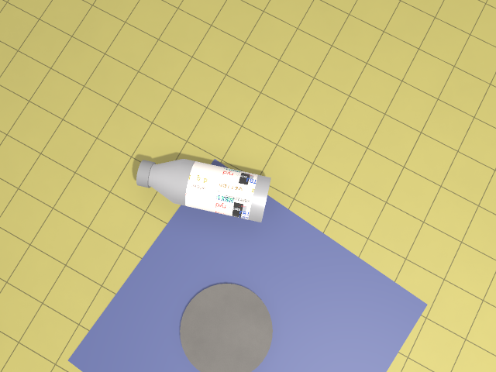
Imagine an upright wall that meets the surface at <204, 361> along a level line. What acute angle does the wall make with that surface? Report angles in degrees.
Roughly 90 deg
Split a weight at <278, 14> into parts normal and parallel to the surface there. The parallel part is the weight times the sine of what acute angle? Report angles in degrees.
Roughly 0 deg
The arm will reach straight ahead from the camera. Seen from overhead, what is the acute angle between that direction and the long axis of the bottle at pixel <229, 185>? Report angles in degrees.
Roughly 78 deg
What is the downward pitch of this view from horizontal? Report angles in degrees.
Roughly 80 deg
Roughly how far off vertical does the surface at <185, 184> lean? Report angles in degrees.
Roughly 77 deg
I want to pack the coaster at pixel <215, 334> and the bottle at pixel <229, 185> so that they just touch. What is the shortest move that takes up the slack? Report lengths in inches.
Roughly 3.0 in
